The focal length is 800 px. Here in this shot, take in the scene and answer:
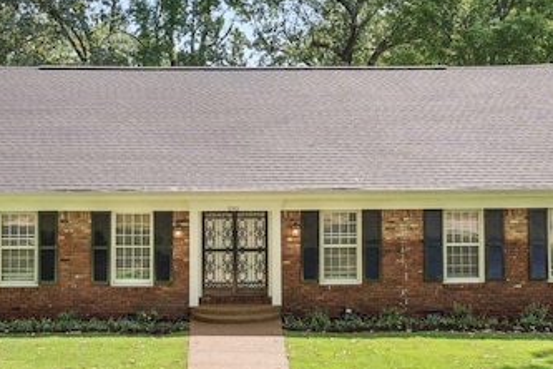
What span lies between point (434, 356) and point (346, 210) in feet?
13.8

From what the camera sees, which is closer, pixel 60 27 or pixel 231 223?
pixel 231 223

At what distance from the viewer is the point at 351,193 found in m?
16.5

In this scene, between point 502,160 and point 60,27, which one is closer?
point 502,160

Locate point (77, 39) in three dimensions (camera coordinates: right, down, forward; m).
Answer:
(-8.78, -6.39, 34.59)

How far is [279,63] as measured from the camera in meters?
36.7

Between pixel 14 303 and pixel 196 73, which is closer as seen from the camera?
pixel 14 303

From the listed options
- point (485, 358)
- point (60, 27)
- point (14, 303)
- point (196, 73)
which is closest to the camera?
point (485, 358)

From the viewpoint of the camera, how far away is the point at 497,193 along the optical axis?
55.2ft

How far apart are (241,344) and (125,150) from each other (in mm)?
5565

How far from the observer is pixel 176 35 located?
34.2 metres

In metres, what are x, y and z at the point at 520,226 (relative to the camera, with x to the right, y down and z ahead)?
(5.02, 0.86, 17.02)

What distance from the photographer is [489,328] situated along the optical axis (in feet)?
53.4

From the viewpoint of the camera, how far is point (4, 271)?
16241mm

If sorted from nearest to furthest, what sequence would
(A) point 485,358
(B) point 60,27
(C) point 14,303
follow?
(A) point 485,358
(C) point 14,303
(B) point 60,27

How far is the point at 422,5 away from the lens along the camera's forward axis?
28.7m

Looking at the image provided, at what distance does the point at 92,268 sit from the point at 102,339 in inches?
81.2

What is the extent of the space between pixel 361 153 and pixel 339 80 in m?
4.07

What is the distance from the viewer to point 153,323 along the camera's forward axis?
52.6ft

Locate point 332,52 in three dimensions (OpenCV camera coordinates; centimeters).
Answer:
(254, -597, 3620)

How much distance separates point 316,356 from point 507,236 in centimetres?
575

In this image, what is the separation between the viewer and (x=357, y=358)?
13.3 m

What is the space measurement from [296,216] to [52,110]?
674 centimetres
